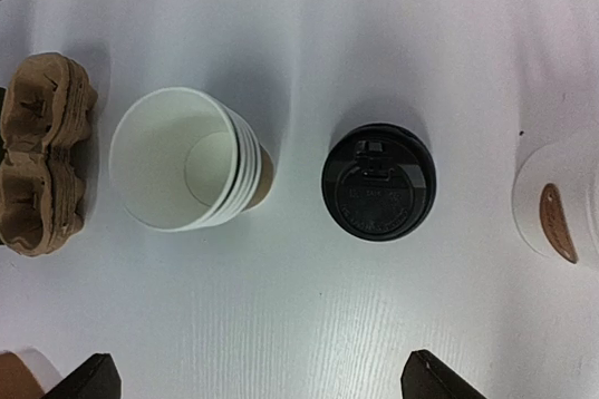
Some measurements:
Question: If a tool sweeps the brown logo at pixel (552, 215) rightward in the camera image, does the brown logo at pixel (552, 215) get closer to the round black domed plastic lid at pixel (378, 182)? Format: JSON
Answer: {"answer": "no"}

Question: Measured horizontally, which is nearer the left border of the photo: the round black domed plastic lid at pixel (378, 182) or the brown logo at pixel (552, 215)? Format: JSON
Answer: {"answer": "the round black domed plastic lid"}

